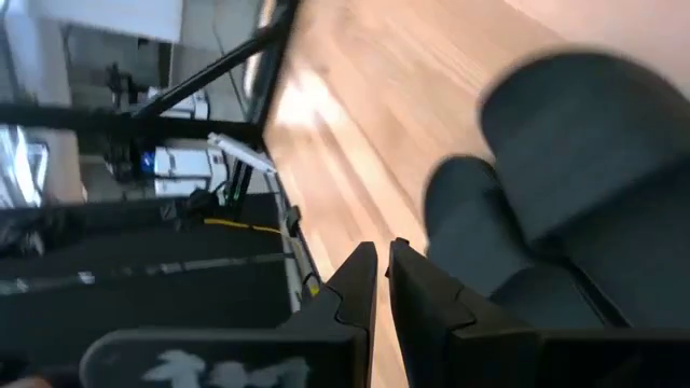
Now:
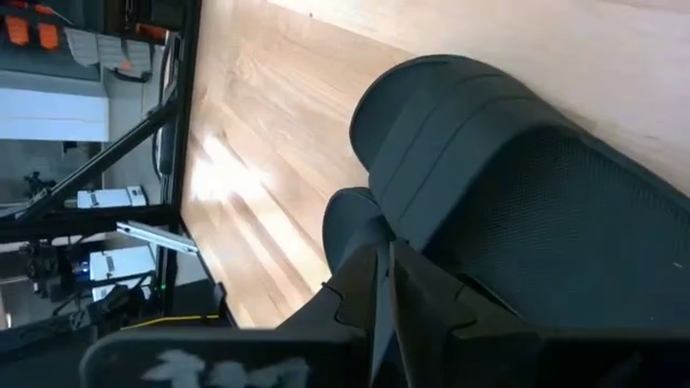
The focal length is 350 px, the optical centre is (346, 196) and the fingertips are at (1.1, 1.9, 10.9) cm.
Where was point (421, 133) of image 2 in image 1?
[573, 131]
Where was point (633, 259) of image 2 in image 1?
out of view
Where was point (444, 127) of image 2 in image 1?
[601, 132]
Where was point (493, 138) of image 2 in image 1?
[656, 154]
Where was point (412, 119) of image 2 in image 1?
[563, 113]
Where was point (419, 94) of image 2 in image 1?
[577, 89]
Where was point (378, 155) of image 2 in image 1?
[512, 140]
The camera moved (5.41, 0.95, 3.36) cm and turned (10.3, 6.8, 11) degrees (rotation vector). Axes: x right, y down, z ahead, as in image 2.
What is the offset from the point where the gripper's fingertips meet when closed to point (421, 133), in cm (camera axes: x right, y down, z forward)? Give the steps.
In image 1: (573, 131)
Lens distortion: small
With the camera's turn undone = (573, 131) rotated by (-10.3, -6.8, -11) degrees = (504, 162)
Disparity in x = 504 - 421 = 83 px
Pixels from centre = 504 - 346 = 158 px
Depth = (focal length · move right - pixels from centre · move ahead) / disparity = (350 · 5.41 - 158 · 3.36) / 83 = (1893.5 - 530.88) / 83 = 1362.62 / 83 = 16.4 cm
Right of the camera = (x - centre x) · depth / focal length = (421 - 346) · 16.4 / 350 = 3.5 cm
Down from the camera = (y - centre y) · depth / focal length = (133 - 196) · 16.4 / 350 = -3.0 cm
From the fingertips = (right, down, depth) - fingertips = (3.5, -3.0, 16.4) - (1.1, 1.9, 10.9) = (2.4, -4.9, 5.5) cm
Would the fingertips close on that exact spot? no
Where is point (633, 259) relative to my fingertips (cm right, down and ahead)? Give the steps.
In image 1: out of view, so can't triangulate
Depth ≈ 14.5 cm
Right of the camera ≈ 12.1 cm
Down from the camera ≈ 2.6 cm
From the fingertips = (right, down, depth) - fingertips = (12.1, 2.6, 14.5) - (1.1, 1.9, 10.9) = (11.0, 0.7, 3.6) cm
Would the fingertips close on that exact spot? no
